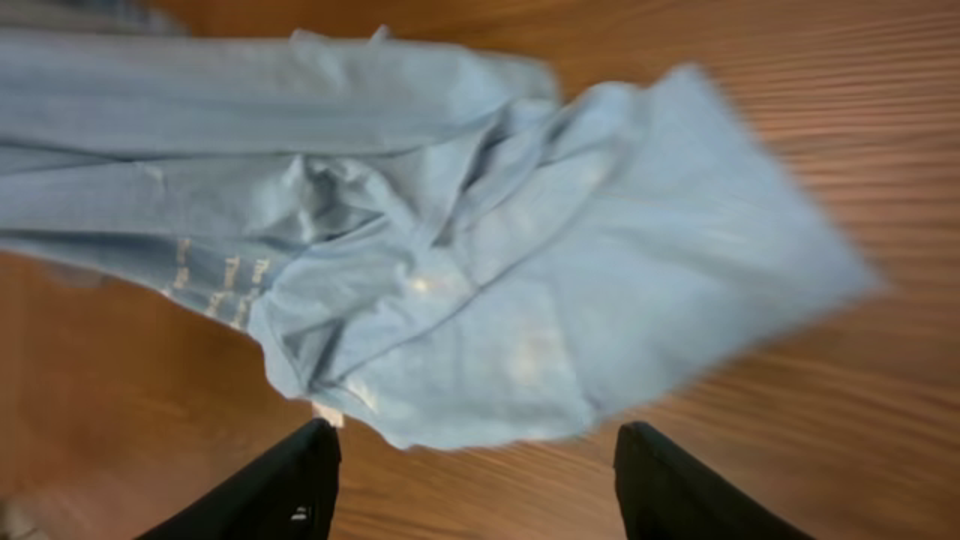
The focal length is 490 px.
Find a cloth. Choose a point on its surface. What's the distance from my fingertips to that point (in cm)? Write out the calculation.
Where the fingertips would meet: at (474, 446), depth ≈ 9.5 cm
Cloth: at (491, 255), depth ≈ 35.0 cm
Ahead = object depth − fingertip depth = 35.0 − 9.5 = 25.5 cm
Right of the fingertips ≈ 1.2 cm
Down from the fingertips ≈ -4.4 cm
Distance = √(ahead² + right² + down²) = √(25.5² + 1.2² + (-4.4)²) = 25.9 cm
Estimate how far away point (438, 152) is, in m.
0.344
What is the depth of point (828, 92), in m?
0.253
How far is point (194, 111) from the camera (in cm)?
27.3
